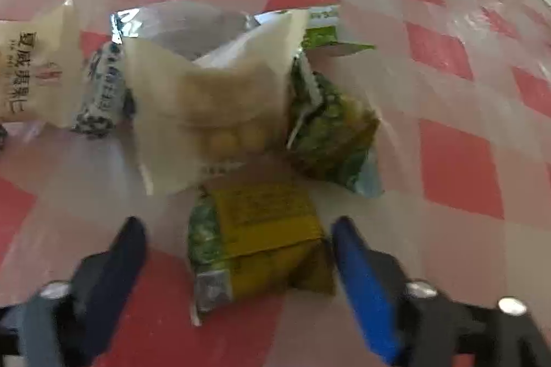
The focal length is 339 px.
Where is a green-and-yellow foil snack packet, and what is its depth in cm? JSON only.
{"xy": [260, 244], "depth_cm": 10.5}
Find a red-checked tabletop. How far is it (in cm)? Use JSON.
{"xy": [461, 161], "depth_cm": 15.8}
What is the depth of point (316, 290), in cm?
11.2
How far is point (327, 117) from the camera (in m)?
0.129
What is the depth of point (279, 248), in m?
0.106
